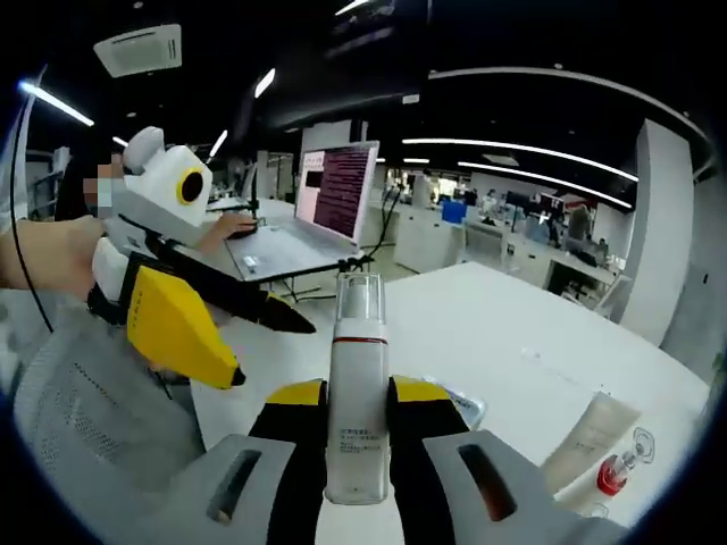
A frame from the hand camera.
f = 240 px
Depth-wise, of the spot at pixel (412, 250) and the spot at pixel (300, 253), the nearer is the spot at pixel (300, 253).
The spot at pixel (347, 89) appears at a camera distance of 38.6 centimeters.
Of the spot at pixel (528, 370) and the spot at pixel (485, 229), the one sitting further away is the spot at pixel (485, 229).
